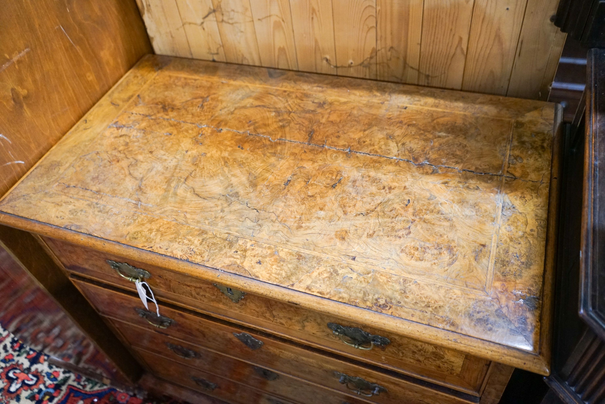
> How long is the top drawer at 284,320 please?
roughly 30.3 inches
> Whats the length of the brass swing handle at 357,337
roughly 3.9 inches
